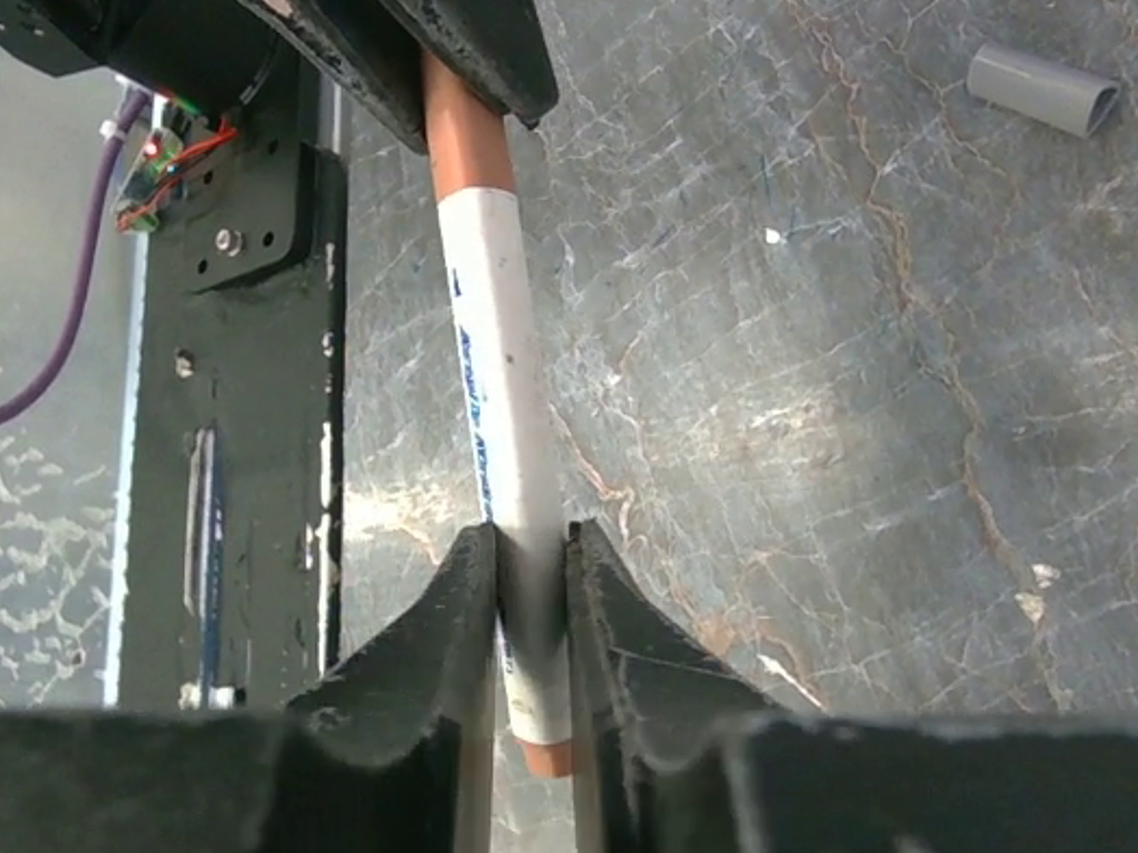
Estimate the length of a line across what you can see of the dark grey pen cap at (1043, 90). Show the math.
Actual span: about 3.2 cm
Endpoints: (969, 67), (1108, 112)
Span in the image = sqrt((1108 - 969)^2 + (112 - 67)^2) = 146 px
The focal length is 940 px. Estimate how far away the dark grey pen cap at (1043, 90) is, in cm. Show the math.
Distance from the camera = focal length * actual span / span in the image = 940 * 3.2 / 146 = 20.6 cm
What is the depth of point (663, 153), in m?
0.27
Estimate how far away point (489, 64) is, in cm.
13.9
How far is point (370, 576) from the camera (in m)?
0.31
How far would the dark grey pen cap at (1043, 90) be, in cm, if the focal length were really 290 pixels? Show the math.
Distance from the camera = focal length * actual span / span in the image = 290 * 3.2 / 146 = 6.4 cm
